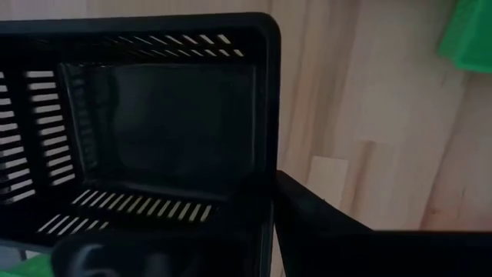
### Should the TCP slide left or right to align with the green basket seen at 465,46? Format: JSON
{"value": "right"}

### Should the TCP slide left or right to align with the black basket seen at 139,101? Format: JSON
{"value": "left"}

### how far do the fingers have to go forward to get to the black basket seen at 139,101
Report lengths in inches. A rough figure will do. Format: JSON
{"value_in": 4}

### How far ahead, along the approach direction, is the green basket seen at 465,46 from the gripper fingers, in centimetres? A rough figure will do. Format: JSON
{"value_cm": 10}

